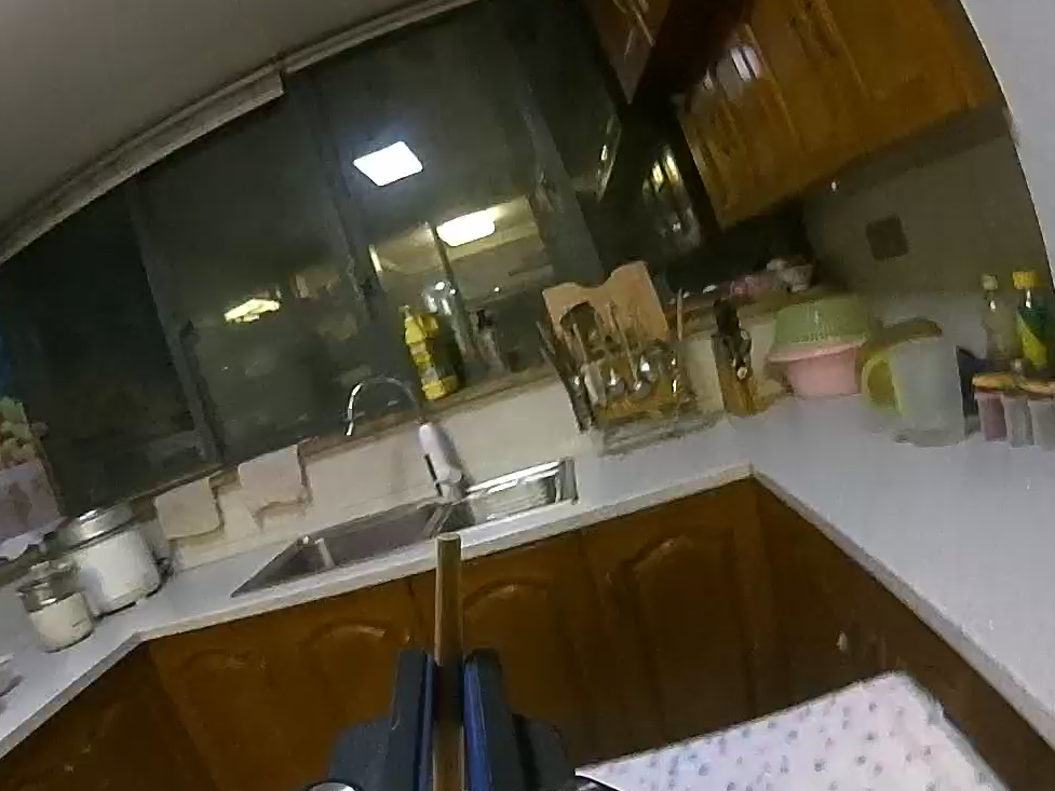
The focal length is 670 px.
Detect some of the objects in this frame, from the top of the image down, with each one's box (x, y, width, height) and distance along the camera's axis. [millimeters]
yellow bottle: [402, 306, 58, 94], 1734 mm
pink plastic basin: [770, 339, 94, 59], 1307 mm
spice jar: [972, 373, 40, 68], 717 mm
stainless steel sink: [233, 459, 343, 137], 1546 mm

